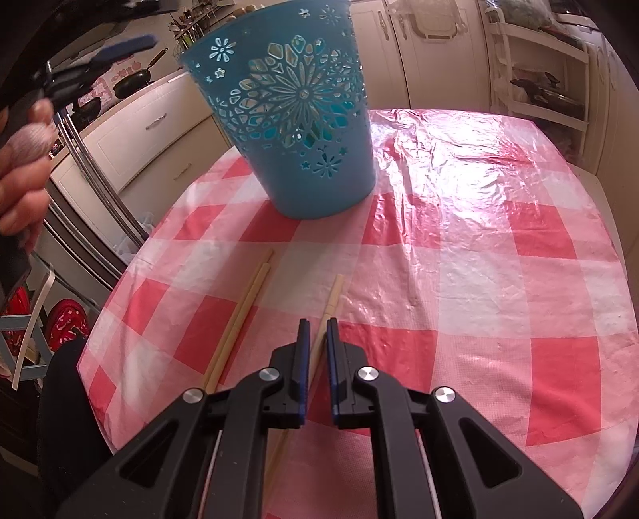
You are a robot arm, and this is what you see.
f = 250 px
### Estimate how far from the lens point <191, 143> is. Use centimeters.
Close to 111.9 centimeters.

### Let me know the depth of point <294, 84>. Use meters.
The camera is 0.107 meters from point <294, 84>.

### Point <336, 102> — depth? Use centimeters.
I'd say 12.5 centimeters.

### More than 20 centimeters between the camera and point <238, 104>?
No

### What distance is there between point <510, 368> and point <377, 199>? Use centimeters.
Close to 15.4 centimeters.

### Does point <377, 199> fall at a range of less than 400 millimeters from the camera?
Yes

